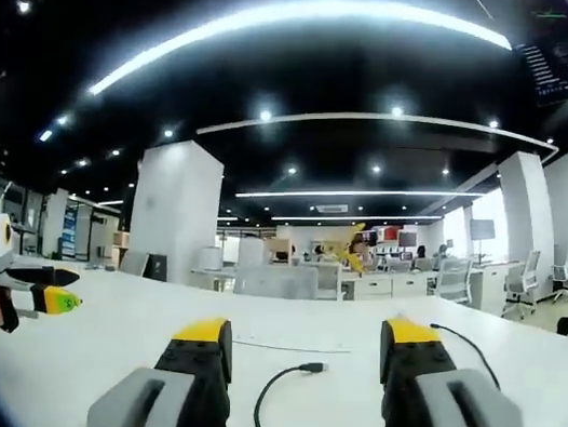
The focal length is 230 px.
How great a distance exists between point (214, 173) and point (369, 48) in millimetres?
2849

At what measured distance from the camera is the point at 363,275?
2.281 meters

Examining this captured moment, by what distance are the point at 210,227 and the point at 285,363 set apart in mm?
3308

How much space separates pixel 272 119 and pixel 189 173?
1.327 m

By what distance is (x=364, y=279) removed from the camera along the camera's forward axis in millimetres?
2181

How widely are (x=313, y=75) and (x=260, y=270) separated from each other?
2.115m

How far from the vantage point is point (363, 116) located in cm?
247.5

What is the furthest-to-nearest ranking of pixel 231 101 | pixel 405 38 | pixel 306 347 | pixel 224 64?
pixel 231 101, pixel 224 64, pixel 405 38, pixel 306 347

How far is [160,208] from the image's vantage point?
2802mm

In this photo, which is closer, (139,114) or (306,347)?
(306,347)

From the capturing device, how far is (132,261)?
141.3 centimetres

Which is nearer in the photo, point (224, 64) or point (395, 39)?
point (395, 39)

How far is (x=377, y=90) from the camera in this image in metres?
2.214

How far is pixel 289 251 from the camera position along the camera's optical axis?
3296mm

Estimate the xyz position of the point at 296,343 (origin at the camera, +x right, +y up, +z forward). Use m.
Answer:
(0.022, -0.291, 0.455)

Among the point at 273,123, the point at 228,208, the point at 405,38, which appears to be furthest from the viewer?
the point at 228,208

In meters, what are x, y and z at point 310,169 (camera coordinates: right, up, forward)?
(0.517, 0.875, 4.448)

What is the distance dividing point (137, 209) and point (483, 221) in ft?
17.624

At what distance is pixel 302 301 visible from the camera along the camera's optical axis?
0.959 meters

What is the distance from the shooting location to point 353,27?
4.867 feet

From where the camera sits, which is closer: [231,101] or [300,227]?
[231,101]

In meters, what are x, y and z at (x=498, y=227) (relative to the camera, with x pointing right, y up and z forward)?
(5.063, -0.371, 3.651)

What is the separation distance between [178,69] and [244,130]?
1.423 m
